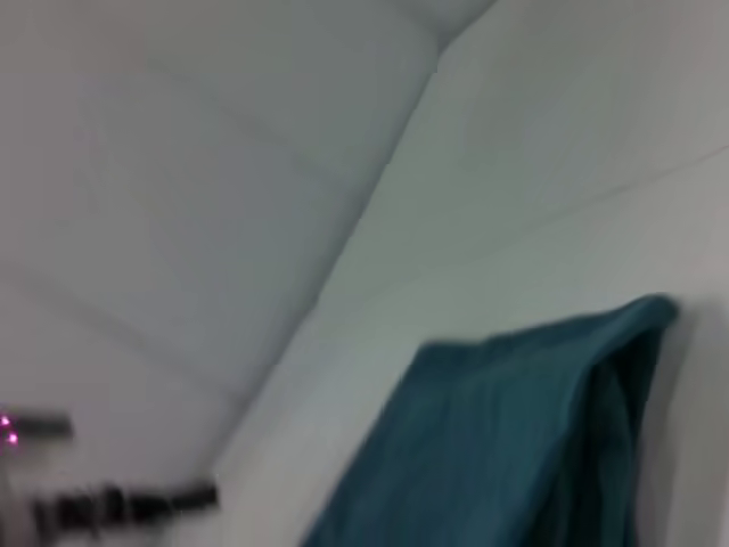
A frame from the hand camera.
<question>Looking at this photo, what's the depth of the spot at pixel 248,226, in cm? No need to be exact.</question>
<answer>101 centimeters</answer>
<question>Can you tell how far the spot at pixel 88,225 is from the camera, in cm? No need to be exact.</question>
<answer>91 centimeters</answer>
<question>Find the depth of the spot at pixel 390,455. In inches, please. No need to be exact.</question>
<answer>21 inches</answer>
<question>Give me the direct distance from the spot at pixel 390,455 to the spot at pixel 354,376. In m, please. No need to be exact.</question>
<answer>0.17 meters</answer>
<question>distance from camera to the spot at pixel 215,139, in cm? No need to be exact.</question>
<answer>100 centimeters</answer>
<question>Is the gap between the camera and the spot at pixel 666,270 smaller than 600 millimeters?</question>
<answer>Yes</answer>
